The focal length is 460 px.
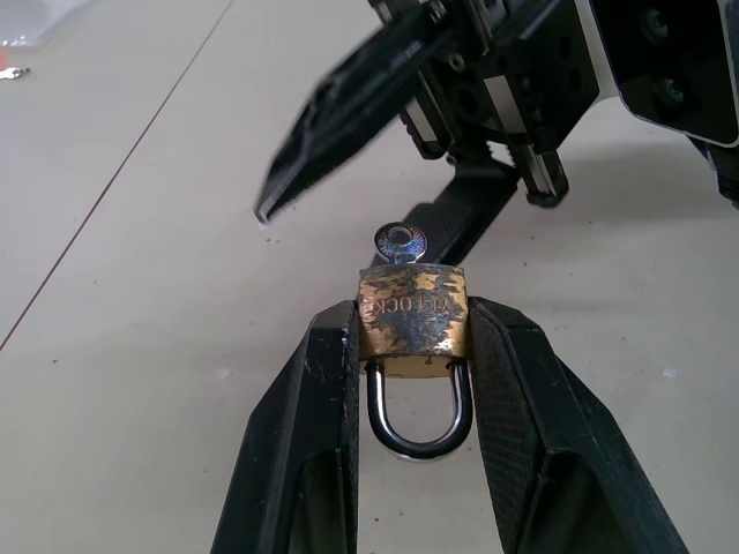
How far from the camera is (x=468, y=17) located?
0.358ft

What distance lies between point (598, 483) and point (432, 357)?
39 millimetres

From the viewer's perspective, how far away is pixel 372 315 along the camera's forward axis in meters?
0.10

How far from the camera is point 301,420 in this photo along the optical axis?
63 mm

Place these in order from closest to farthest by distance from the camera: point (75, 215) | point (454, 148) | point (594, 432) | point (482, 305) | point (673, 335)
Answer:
point (594, 432) → point (482, 305) → point (454, 148) → point (673, 335) → point (75, 215)

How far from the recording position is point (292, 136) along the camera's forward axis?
106 millimetres

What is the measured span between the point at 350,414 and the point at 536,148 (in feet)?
0.31

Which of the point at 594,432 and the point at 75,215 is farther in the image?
the point at 75,215

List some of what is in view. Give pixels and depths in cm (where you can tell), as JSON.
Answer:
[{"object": "brass padlock", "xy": [412, 313], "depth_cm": 9.3}, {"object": "silvery shackle", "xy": [422, 409]}]

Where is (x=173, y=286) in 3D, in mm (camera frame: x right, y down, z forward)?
(-93, 4, 215)

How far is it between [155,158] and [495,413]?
275 millimetres

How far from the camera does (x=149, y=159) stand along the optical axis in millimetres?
281

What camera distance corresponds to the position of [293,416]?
0.06 metres

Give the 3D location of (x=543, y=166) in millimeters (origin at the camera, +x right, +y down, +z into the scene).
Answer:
(50, -32, 130)

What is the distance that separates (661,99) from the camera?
0.11 meters

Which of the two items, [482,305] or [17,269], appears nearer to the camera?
[482,305]

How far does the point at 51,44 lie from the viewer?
38.3cm

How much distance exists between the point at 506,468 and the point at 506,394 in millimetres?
12
